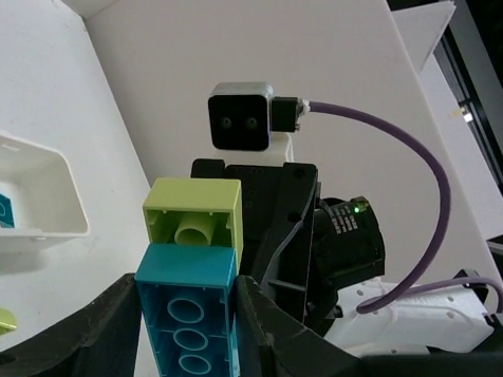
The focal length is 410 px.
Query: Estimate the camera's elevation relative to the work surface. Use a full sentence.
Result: The camera is 10.9 in above the work surface.
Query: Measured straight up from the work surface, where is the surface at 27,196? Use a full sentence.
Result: Measured up from the work surface, the surface at 27,196 is at 0.0 in.
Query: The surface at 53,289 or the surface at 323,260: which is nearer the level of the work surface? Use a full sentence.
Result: Of the surface at 53,289 and the surface at 323,260, the surface at 53,289 is lower.
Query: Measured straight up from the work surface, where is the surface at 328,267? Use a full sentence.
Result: The surface at 328,267 is 10.7 in above the work surface.
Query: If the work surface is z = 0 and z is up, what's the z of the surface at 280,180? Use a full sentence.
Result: Relative to the work surface, the height of the surface at 280,180 is 10.5 in.
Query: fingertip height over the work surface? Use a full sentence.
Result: To bring its tips level with the work surface, the hand must descend 9.0 in.
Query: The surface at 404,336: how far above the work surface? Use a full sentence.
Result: Measured up from the work surface, the surface at 404,336 is at 12.4 in.
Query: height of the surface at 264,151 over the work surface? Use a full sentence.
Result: The surface at 264,151 is 10.3 in above the work surface.
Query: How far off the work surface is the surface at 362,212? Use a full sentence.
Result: Measured up from the work surface, the surface at 362,212 is at 12.2 in.
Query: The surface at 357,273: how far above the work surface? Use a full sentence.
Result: Measured up from the work surface, the surface at 357,273 is at 11.4 in.
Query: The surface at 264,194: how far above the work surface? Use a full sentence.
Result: The surface at 264,194 is 10.0 in above the work surface.
